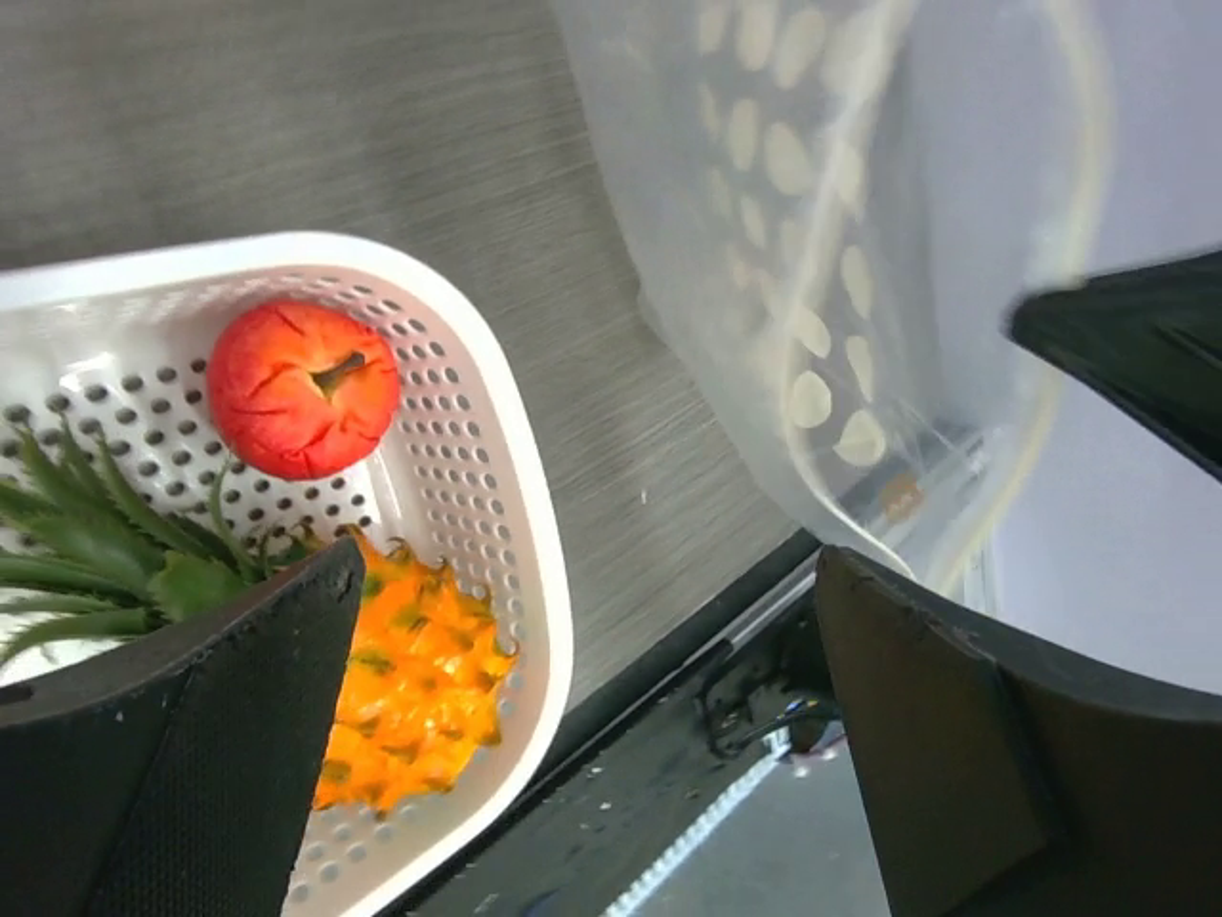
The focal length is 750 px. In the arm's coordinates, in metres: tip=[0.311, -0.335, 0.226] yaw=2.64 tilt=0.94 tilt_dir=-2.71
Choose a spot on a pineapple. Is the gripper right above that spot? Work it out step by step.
Pineapple: at (117, 568)
Spot straight below the gripper: (329, 459)
Gap right in the picture: about -0.065 m
Gap up in the picture: about -0.028 m
Picture right, in the arm's axes = (cos(yaw), sin(yaw)) = (cos(2.64), sin(2.64)) = (-0.877, 0.481)
Picture up, in the arm's axes = (-sin(yaw), cos(yaw)) = (-0.481, -0.877)
Move = gap right * picture right + gap up * picture up = -0.065 * (-0.877, 0.481) + (-0.028) * (-0.481, -0.877) = (0.070, -0.007) m
Target = tip + move = (0.311, -0.335) + (0.070, -0.007) = (0.381, -0.342) m
Length of the move = sqrt(0.070^2 + (-0.007)^2) = 0.070 m
Lined up (within 0.02 m)? 0.070 >= 0.02, so no
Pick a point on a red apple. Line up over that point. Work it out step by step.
Red apple: at (302, 381)
Spot straight below the gripper: (329, 459)
Gap right in the picture: about -0.007 m
Gap up in the picture: about 0.027 m
Picture right, in the arm's axes = (cos(yaw), sin(yaw)) = (cos(2.64), sin(2.64)) = (-0.877, 0.481)
Picture up, in the arm's axes = (-sin(yaw), cos(yaw)) = (-0.481, -0.877)
Move = gap right * picture right + gap up * picture up = -0.007 * (-0.877, 0.481) + 0.027 * (-0.481, -0.877) = (-0.007, -0.027) m
Target = tip + move = (0.311, -0.335) + (-0.007, -0.027) = (0.304, -0.362) m
Length of the move = sqrt((-0.007)^2 + (-0.027)^2) = 0.028 m
Lined up before moving (within 0.02 m)? 0.028 >= 0.02, so no
